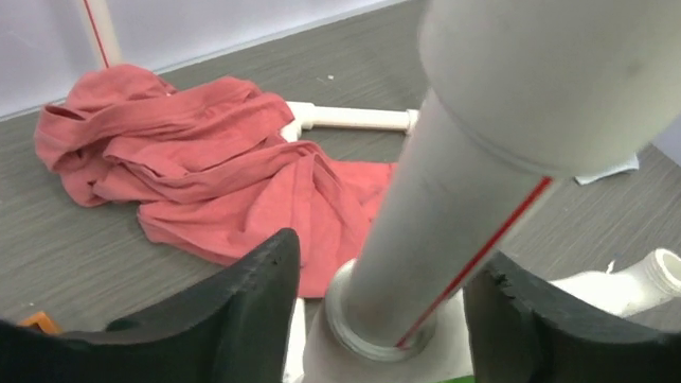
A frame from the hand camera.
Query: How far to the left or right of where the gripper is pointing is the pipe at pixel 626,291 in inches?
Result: Should be 3.9 inches to the right.
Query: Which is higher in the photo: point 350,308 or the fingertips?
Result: In the photo, the fingertips appear higher than point 350,308.
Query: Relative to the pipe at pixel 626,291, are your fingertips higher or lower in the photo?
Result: The fingertips are higher in the photo.
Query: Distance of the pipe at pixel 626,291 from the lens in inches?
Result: Somewhere near 7.1 inches.
